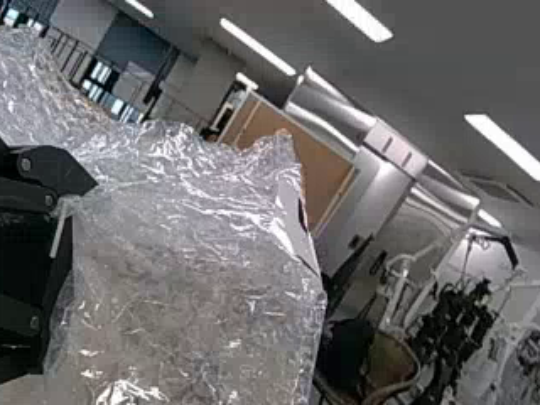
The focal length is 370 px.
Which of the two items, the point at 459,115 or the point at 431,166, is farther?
the point at 431,166

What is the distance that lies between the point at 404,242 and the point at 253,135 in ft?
8.71

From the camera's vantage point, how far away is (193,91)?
6.35m

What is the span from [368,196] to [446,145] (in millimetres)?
1165

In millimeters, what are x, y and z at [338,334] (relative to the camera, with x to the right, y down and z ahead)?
(372, 726, 2018)

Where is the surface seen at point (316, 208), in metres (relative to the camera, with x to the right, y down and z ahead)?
(0.505, 0.064, 4.056)

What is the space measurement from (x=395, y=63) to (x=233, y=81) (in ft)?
11.78

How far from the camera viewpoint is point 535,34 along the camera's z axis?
227.1 cm

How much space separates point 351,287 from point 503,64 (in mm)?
3069

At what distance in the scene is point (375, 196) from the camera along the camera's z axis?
487.2 cm

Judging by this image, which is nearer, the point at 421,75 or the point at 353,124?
the point at 421,75

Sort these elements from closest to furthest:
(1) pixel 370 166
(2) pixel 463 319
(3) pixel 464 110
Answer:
(2) pixel 463 319 < (3) pixel 464 110 < (1) pixel 370 166

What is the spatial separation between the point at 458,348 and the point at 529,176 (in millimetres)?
2444

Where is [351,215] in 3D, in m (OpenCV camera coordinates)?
(1.077, 0.166, 4.896)

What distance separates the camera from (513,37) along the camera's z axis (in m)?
2.39

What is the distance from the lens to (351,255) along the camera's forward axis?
4.84 meters

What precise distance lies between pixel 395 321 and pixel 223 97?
463.7cm

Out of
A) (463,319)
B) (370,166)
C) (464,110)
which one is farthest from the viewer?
(370,166)

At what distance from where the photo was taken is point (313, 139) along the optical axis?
3789 millimetres

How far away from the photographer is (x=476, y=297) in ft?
9.28

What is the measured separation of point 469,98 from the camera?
3373mm

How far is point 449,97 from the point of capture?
355.4cm

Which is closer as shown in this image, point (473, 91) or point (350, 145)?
point (473, 91)
